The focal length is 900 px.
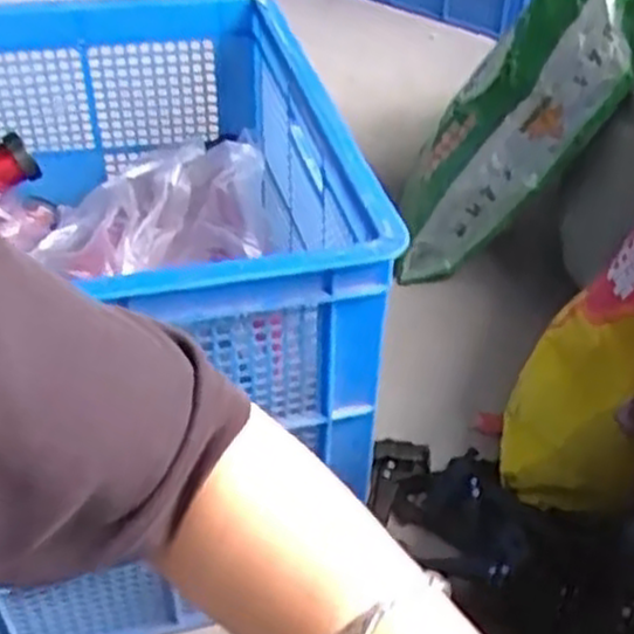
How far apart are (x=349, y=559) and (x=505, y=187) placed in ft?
3.47

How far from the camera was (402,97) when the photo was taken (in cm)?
192.9

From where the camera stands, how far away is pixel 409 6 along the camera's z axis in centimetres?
214.8

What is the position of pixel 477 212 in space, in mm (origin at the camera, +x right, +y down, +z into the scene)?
(243, -157, 1357)

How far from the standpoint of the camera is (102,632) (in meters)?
0.99

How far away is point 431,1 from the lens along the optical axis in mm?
2095

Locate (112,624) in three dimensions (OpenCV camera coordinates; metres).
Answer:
(-0.223, 0.337, 0.998)

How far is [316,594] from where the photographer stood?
0.33 meters

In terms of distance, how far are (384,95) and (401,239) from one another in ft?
4.17

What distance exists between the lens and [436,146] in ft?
4.55

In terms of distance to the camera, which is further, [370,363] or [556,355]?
[556,355]

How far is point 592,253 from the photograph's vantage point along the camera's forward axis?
4.252 ft

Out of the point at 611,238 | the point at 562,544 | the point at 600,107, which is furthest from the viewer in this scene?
the point at 611,238

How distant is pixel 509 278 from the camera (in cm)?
145.3

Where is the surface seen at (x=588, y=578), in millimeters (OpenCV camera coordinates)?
(307, 295, 985)

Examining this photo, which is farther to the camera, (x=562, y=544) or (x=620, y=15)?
(x=620, y=15)

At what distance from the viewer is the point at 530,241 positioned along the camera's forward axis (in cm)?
137.7

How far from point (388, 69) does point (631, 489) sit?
1.25m

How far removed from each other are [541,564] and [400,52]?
1.34 meters

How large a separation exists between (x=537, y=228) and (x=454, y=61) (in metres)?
0.73

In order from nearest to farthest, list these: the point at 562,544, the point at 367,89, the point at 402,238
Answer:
the point at 402,238
the point at 562,544
the point at 367,89

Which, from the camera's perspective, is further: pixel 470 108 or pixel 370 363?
pixel 470 108

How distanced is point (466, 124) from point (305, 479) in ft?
3.51
